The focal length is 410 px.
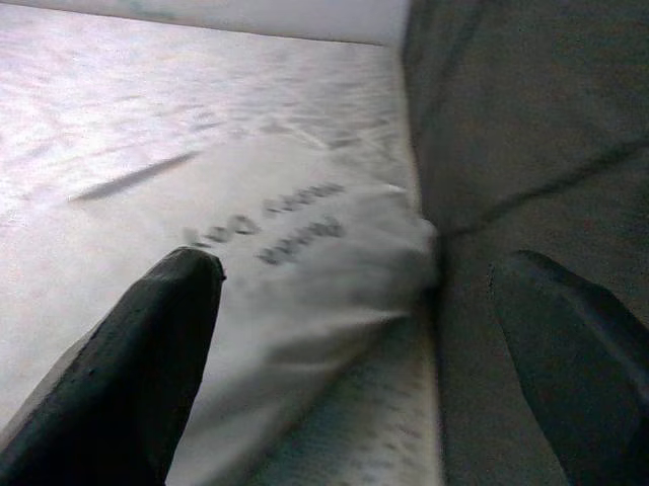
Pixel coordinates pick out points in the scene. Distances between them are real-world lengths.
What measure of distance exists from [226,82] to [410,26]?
0.463 meters

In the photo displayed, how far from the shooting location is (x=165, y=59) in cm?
102.3

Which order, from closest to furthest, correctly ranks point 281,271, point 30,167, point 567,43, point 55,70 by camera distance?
point 567,43
point 281,271
point 30,167
point 55,70

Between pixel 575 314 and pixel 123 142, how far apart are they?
806 mm

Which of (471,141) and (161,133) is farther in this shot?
(161,133)

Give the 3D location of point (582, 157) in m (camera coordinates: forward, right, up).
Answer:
(0.217, 0.134, 0.043)

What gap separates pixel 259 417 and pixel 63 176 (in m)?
0.564

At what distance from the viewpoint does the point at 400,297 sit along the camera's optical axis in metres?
0.417

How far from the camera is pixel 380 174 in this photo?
71.1 cm

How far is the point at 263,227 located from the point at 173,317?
282mm

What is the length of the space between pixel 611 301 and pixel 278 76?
1010 mm

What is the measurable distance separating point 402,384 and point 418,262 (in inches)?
4.94

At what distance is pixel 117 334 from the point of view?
0.210 feet

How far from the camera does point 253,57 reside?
1059 mm

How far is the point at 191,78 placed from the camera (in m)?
0.950

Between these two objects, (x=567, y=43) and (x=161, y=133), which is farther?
(x=161, y=133)

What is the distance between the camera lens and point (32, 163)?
26.59 inches

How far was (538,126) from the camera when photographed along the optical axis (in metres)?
0.270

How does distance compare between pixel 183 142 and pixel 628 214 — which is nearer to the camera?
pixel 628 214

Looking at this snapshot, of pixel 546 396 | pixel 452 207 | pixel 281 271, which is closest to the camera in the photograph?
pixel 546 396

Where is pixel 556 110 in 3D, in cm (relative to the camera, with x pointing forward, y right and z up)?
(25.1, 13.9, 7.9)

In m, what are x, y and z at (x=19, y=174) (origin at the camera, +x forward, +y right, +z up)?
(0.653, -0.487, 0.104)

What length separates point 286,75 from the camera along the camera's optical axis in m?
0.992
